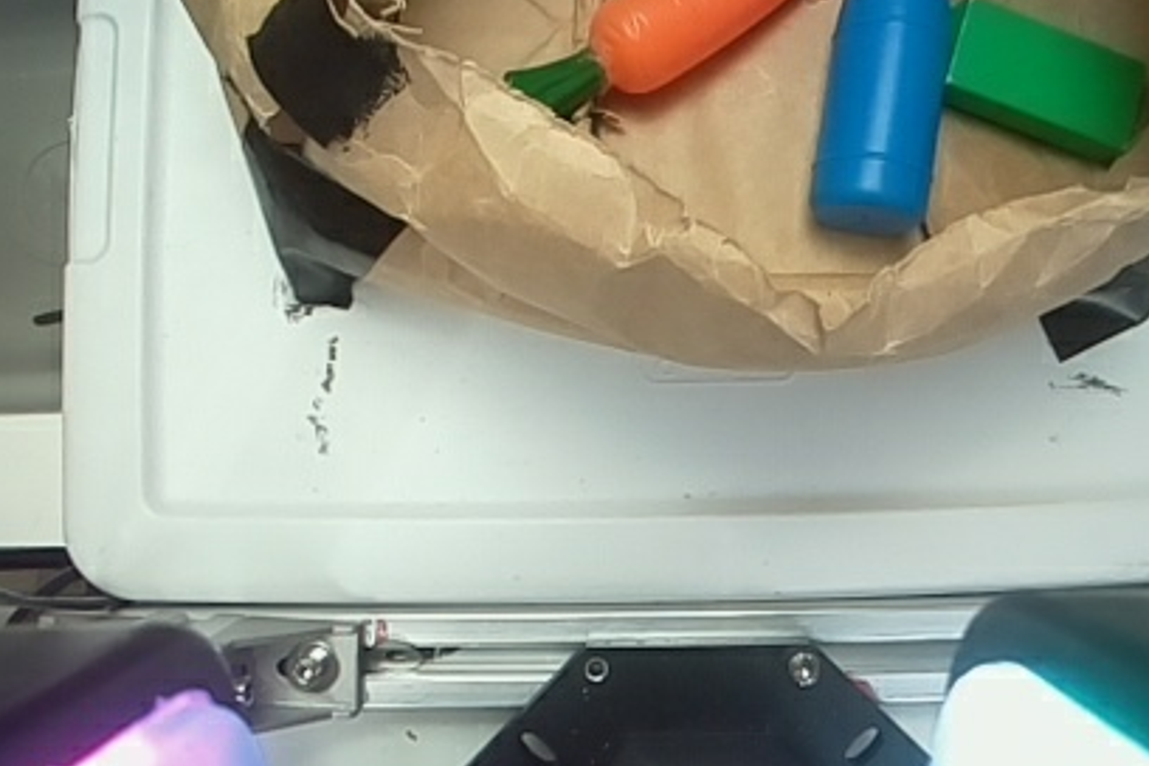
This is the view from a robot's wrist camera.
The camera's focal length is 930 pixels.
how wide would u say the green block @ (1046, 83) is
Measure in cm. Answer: Best guess: 3.3 cm.
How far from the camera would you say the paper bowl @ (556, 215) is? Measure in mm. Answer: It's roughly 170 mm from the lens.
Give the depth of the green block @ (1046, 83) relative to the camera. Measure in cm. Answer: 27.0 cm from the camera.
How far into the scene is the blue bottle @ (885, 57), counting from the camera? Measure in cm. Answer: About 25.8 cm.
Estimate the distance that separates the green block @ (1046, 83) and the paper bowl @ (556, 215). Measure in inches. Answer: The distance is about 7.2 in.
